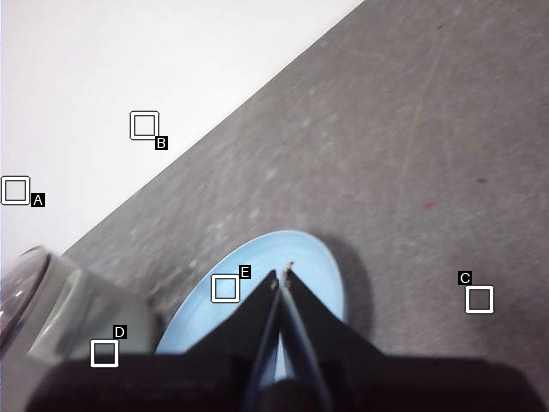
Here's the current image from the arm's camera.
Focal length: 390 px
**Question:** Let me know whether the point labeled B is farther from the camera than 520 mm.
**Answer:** Yes.

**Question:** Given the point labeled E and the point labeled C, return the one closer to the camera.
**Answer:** The point labeled C.

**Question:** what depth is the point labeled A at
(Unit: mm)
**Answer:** 929 mm.

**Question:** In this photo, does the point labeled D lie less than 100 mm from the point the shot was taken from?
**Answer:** No.

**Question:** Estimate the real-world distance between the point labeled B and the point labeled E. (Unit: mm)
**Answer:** 571 mm.

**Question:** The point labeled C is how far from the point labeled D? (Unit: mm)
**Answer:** 273 mm.

